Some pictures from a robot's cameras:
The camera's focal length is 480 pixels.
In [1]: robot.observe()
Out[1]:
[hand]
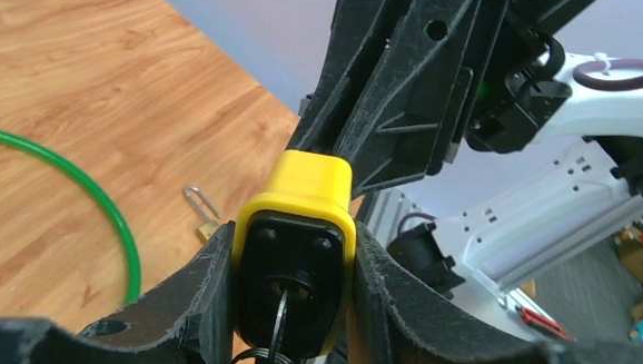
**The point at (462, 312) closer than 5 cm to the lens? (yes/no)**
no

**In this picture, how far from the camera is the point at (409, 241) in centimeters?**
57.8

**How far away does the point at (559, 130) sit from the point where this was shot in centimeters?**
36.2

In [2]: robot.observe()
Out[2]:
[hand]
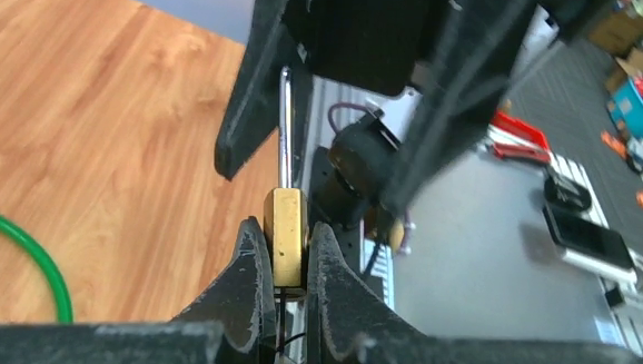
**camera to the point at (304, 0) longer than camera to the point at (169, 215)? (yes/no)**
no

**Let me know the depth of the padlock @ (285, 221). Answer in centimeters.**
12.4

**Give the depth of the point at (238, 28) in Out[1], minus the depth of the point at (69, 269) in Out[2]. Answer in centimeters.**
41.7

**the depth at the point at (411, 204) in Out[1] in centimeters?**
91.1

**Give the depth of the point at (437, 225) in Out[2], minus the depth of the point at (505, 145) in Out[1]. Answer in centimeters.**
35.6

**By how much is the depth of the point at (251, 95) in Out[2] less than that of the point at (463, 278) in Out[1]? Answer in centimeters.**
42.3

